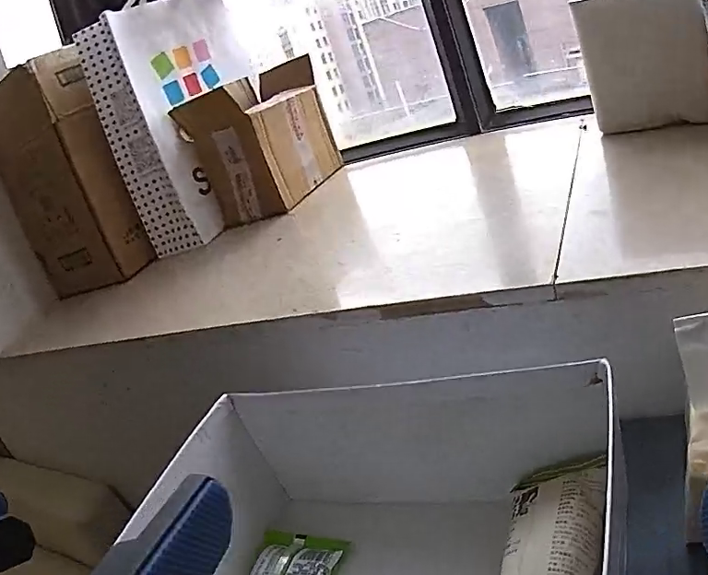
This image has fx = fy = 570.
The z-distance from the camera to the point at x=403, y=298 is 446 mm.
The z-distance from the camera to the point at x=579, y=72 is 813 mm.
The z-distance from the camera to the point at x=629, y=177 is 505 mm.
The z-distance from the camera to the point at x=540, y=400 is 328 mm.
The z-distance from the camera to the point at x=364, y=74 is 962 mm.
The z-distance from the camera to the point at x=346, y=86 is 986 mm.
